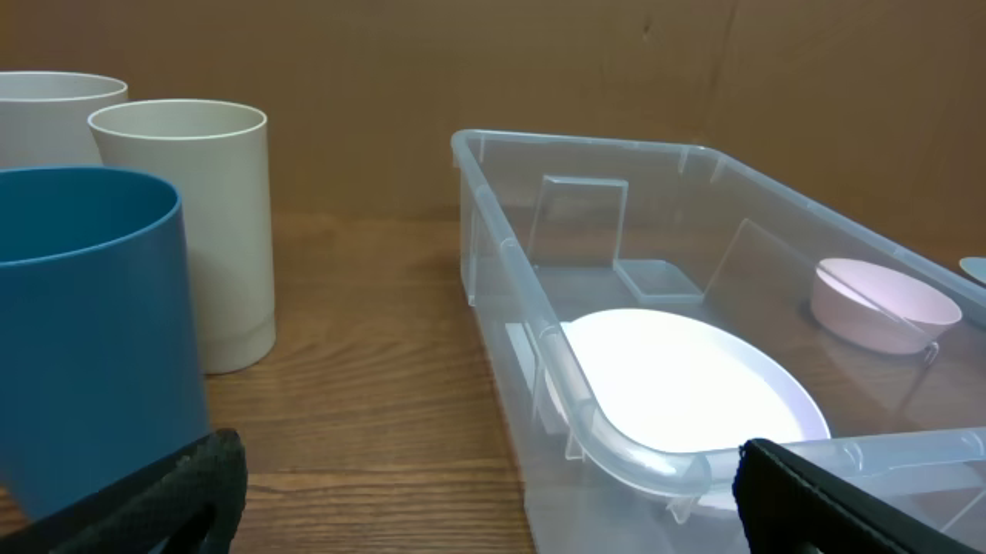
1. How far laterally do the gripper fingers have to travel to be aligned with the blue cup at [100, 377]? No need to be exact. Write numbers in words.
Fifteen centimetres left
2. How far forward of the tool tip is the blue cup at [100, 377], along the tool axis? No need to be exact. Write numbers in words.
Eight centimetres
